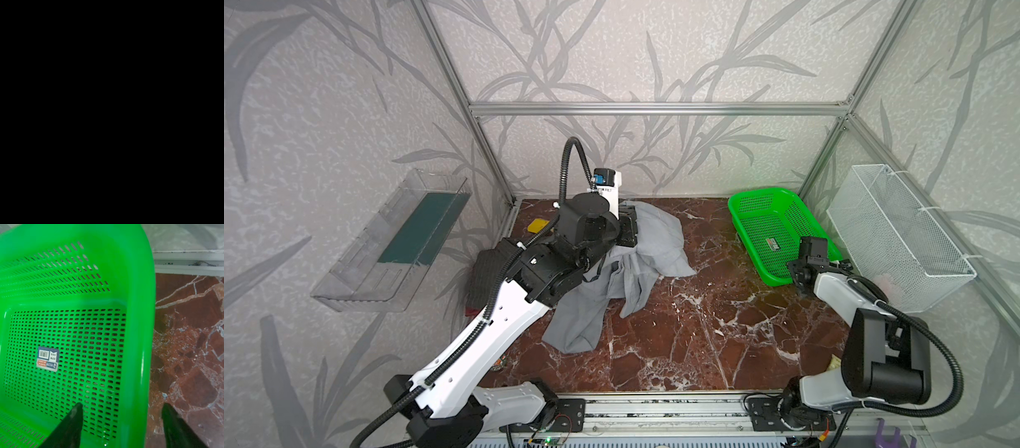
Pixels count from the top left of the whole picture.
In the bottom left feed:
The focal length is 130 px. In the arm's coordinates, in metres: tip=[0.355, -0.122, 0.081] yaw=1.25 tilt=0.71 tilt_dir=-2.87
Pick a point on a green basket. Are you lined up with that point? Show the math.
Green basket: at (140, 282)
Where the gripper would land if lowered straight down: (144, 385)
Error right in the picture: about 0.023 m (measured parallel to the ground, though from here the point appears left of the landing spot)
Error up in the picture: about 0.080 m
Picture right, in the arm's axes = (cos(yaw), sin(yaw)) = (cos(1.25), sin(1.25)) = (0.315, 0.949)
Picture up, in the arm's axes = (-sin(yaw), cos(yaw)) = (-0.949, 0.315)
Move = error right * picture right + error up * picture up = 0.023 * (0.315, 0.949) + 0.080 * (-0.949, 0.315) = (-0.069, 0.047) m
Goal = tip + move = (0.355, -0.122) + (-0.069, 0.047) = (0.286, -0.075) m
Distance to move = sqrt((-0.069)^2 + 0.047^2) = 0.083 m
Lined up (within 0.02 m)? 0.083 >= 0.02, so no
